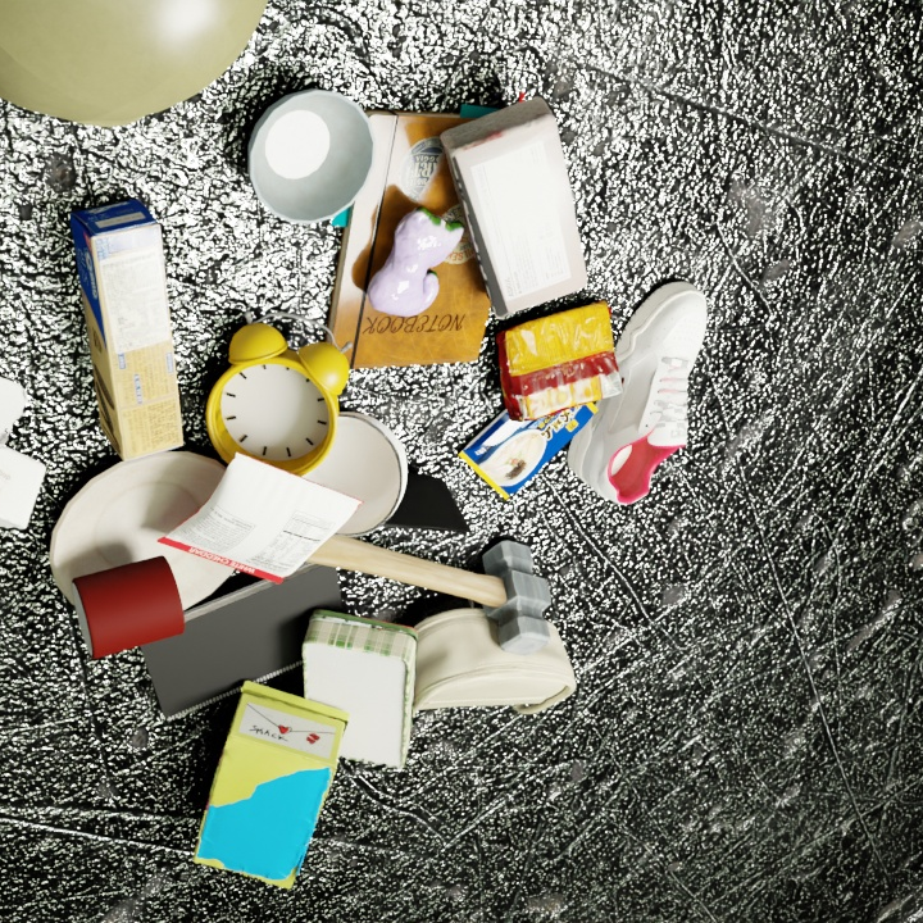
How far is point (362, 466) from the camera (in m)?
1.05
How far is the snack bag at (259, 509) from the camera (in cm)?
104.9
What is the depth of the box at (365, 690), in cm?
124.0
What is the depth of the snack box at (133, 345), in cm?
94.4
